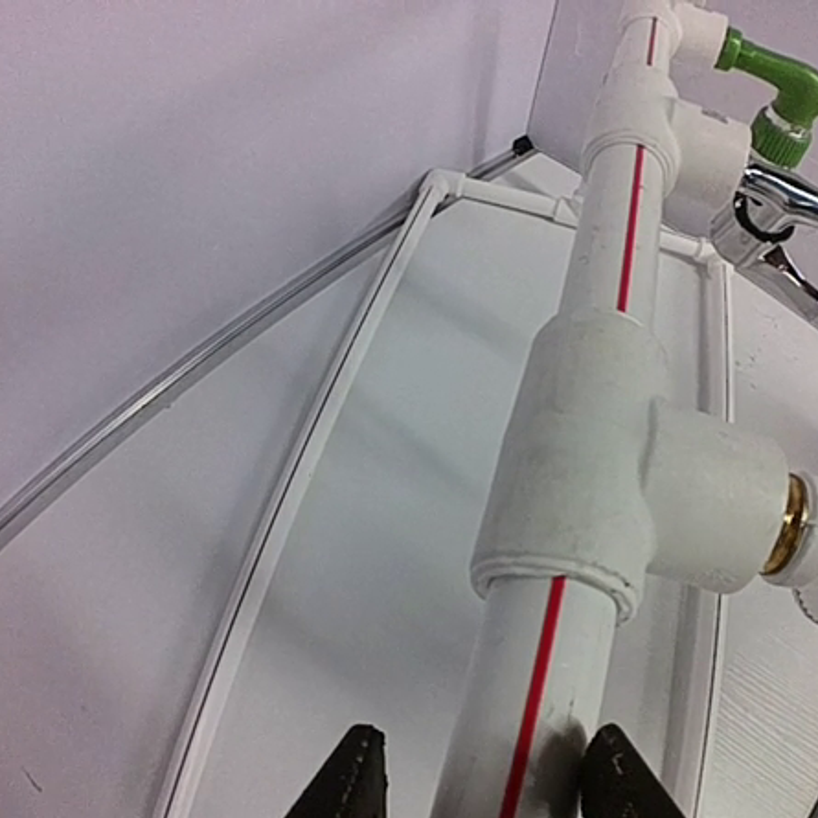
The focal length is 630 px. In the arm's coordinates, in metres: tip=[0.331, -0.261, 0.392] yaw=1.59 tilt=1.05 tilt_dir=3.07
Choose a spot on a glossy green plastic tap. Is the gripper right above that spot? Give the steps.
Glossy green plastic tap: pixel (807, 92)
Spot straight below the gripper: (493, 748)
Error right in the picture ~ 0.188 m
Error up in the picture ~ 0.325 m
Picture right, in the arm's axes = (cos(yaw), sin(yaw)) = (cos(1.59), sin(1.59)) = (-0.019, 1.000)
Picture up, in the arm's axes = (-sin(yaw), cos(yaw)) = (-1.000, -0.019)
Move = error right * picture right + error up * picture up = 0.188 * (-0.019, 1.000) + 0.325 * (-1.000, -0.019) = (-0.329, 0.182) m
Goal = tip + move = (0.331, -0.261) + (-0.329, 0.182) = (0.002, -0.079) m
Length of the move = sqrt((-0.329)**2 + 0.182**2) = 0.376 m
Lined up (within 0.02 m)? 0.376 >= 0.02, so no
